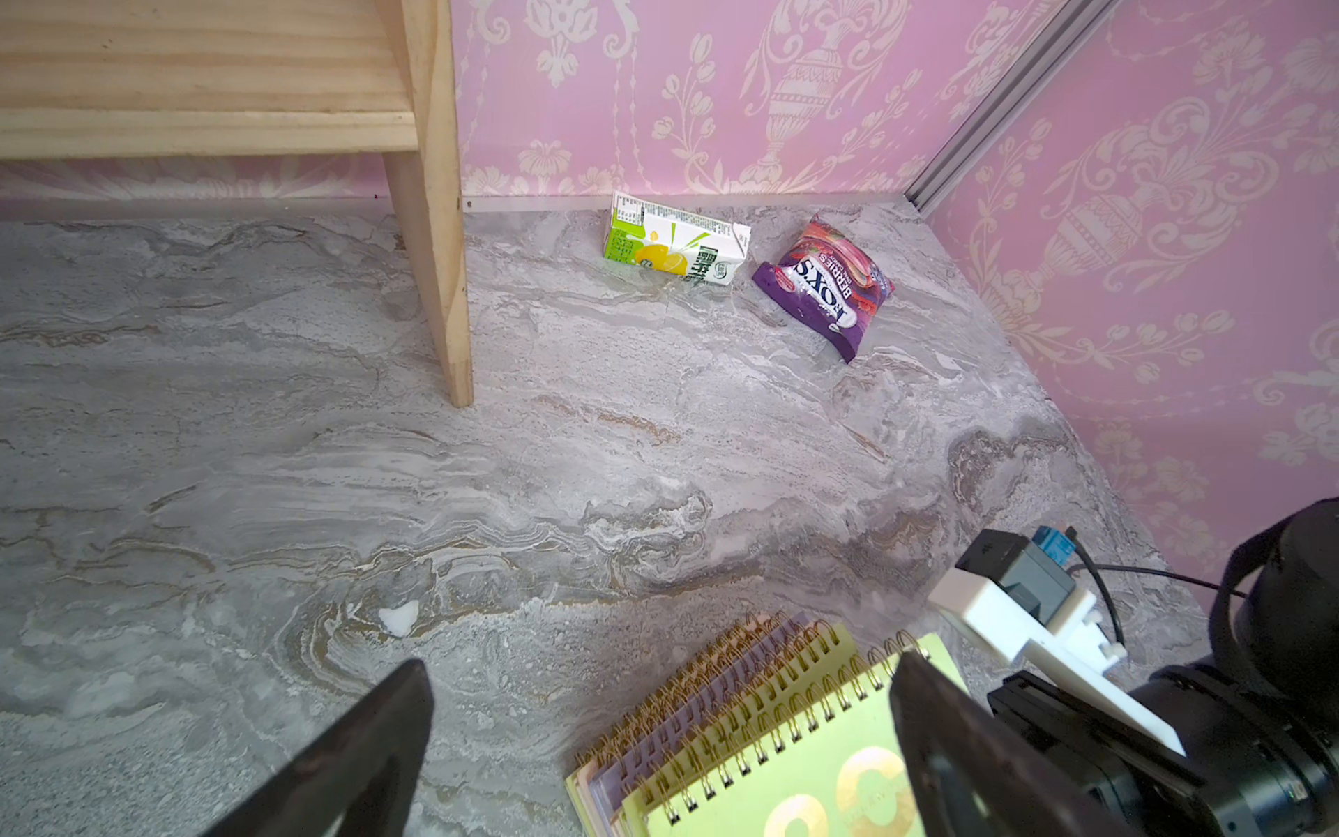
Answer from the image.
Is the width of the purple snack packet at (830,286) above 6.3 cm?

Yes.

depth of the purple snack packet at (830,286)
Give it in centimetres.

About 49.3 cm from the camera.

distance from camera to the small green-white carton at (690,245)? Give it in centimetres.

Approximately 44.5 cm.

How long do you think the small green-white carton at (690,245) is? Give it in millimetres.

131 mm end to end.

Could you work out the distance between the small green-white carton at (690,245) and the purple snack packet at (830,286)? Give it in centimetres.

I'd say 15.8 cm.

